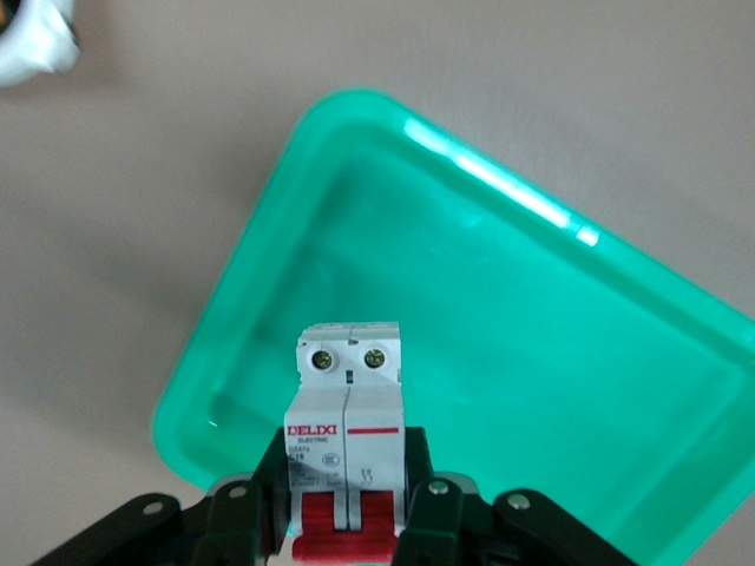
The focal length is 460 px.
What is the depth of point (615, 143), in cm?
25.3
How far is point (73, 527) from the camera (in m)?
0.34
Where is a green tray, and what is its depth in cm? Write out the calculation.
Pixel: (572, 372)
Endpoints: (230, 260), (732, 511)
Span in the image = sqrt((732 - 230)**2 + (511 - 260)**2) = 561 px
True span ~ 32.7 cm
Distance = focal length * true span / span in the image = 460 * 32.7 / 561 = 26.8 cm
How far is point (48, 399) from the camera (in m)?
0.32
